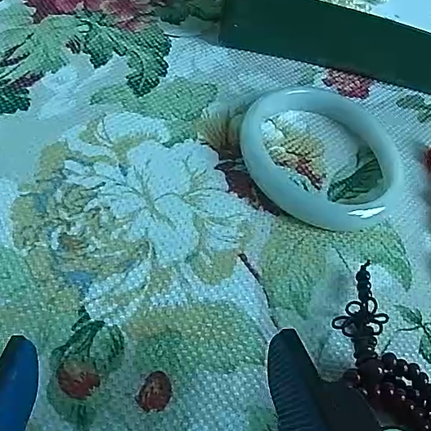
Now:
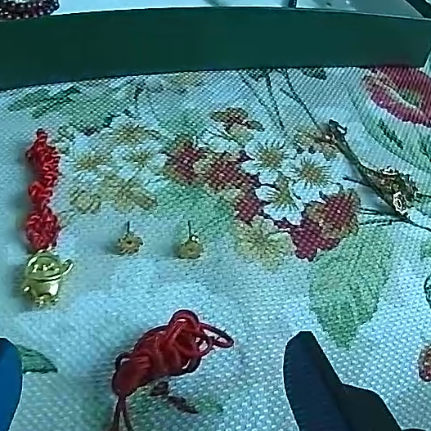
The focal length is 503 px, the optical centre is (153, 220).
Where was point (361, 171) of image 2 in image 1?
out of view
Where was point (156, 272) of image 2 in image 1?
out of view
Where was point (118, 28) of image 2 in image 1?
out of view
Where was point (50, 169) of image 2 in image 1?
out of view
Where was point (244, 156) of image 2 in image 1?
out of view
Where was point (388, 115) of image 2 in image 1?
out of view
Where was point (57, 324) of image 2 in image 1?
out of view
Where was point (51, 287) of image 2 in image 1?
out of view
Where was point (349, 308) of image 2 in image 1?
out of view
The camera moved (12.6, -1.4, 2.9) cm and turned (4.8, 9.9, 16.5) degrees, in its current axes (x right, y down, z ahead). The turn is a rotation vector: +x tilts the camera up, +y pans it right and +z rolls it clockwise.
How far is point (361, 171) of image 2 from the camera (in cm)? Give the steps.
In image 1: out of view, so can't triangulate
Estimated depth ≈ 20.1 cm
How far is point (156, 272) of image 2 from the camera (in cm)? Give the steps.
In image 1: out of view, so can't triangulate
Estimated depth ≈ 16.4 cm
